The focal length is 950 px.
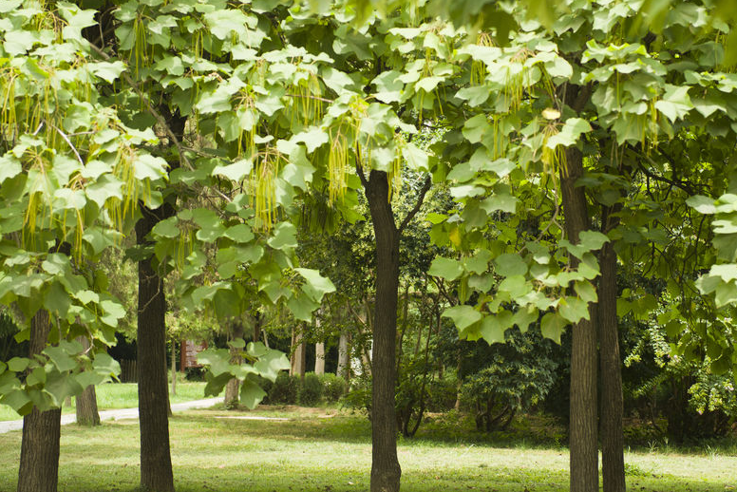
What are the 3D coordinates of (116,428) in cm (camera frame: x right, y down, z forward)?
(-557, 403, 2147)

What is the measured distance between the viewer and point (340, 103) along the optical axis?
5.61 meters

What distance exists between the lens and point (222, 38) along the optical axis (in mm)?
6183

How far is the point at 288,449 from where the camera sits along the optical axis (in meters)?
17.9

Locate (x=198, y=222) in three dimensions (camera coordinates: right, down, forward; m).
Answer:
(-0.98, -0.14, 5.56)

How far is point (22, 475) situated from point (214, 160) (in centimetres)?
388

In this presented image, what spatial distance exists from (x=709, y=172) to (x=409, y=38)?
13.4ft

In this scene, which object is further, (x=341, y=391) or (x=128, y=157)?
(x=341, y=391)

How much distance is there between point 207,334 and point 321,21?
72.2 ft

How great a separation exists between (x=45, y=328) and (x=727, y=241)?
511 centimetres

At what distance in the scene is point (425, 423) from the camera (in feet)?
72.2

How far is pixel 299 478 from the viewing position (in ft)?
43.6

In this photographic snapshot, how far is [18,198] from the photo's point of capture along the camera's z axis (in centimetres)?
509

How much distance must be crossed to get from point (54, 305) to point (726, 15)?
4033 millimetres

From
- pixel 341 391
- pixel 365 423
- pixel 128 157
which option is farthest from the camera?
pixel 341 391

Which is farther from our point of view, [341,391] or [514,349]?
[341,391]

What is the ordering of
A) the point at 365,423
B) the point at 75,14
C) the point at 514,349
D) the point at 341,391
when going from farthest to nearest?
the point at 341,391 → the point at 365,423 → the point at 514,349 → the point at 75,14

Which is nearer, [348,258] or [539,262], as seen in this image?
[539,262]

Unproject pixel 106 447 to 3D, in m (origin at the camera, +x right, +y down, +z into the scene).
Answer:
(-4.67, 3.60, 17.38)

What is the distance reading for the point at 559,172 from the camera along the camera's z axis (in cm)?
706

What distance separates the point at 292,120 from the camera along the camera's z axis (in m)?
5.79

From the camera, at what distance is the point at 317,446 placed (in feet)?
61.0

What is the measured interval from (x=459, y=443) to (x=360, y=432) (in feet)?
10.6
